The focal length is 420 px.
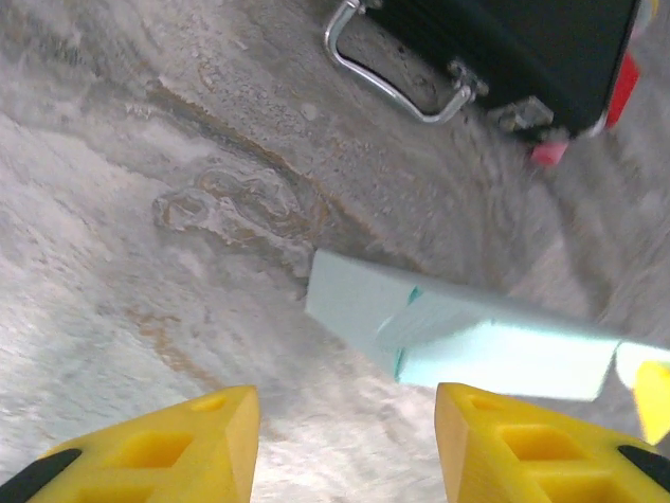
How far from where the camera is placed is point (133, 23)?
0.690 feet

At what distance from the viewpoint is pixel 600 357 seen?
0.23m

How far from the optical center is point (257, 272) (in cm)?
24.8

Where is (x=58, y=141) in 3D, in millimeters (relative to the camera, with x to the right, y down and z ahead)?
(-133, -53, 199)

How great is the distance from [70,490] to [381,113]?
0.27 m

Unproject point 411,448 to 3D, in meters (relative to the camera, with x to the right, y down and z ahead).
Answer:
(0.057, 0.148, 0.309)

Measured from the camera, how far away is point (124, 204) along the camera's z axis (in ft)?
0.70

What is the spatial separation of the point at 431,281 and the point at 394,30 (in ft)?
0.53

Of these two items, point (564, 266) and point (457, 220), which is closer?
point (457, 220)

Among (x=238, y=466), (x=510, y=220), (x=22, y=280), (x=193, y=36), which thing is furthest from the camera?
(x=510, y=220)

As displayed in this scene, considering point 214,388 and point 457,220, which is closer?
point 214,388

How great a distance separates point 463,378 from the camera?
18.8cm

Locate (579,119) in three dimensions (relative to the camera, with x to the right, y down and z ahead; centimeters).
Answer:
(16.9, -9.1, 28.2)

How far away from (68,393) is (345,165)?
199 mm

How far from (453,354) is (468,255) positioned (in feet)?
0.52

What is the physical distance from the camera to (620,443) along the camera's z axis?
0.06m

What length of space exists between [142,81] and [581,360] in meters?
0.28

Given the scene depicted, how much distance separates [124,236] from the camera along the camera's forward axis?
214 mm

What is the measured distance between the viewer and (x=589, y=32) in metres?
0.28

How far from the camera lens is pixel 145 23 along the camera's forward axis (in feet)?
0.70

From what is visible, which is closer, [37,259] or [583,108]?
[37,259]

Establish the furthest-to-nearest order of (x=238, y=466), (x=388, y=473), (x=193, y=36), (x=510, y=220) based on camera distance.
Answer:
(x=510, y=220), (x=388, y=473), (x=193, y=36), (x=238, y=466)

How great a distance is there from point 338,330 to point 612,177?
349 mm
